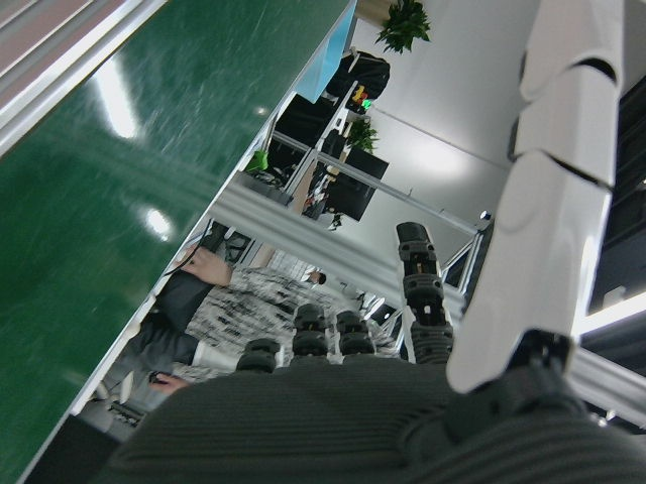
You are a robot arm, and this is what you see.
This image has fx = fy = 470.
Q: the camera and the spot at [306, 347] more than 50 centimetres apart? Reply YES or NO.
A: NO.
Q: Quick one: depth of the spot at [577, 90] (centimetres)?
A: Approx. 8.0 centimetres.
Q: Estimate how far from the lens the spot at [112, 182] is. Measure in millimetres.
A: Approx. 303 millimetres.
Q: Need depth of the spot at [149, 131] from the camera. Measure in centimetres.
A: Approx. 32.3 centimetres.
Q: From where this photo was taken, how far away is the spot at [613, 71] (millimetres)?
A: Approx. 82 millimetres.
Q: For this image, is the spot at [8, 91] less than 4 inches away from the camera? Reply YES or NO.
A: NO.
